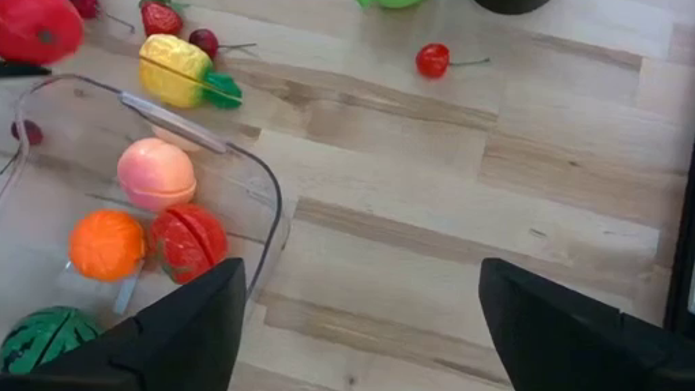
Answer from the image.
pixel (x=616, y=93) depth from viewpoint - 35.1 centimetres.
pixel (x=196, y=96) depth value - 32.9 centimetres.
pixel (x=51, y=237) observed depth - 34.0 centimetres.
pixel (x=412, y=68) camera depth - 35.7 centimetres.
lens-to-pixel (x=252, y=8) distance - 36.7 centimetres.
camera range to pixel (x=408, y=356) - 32.4 centimetres.
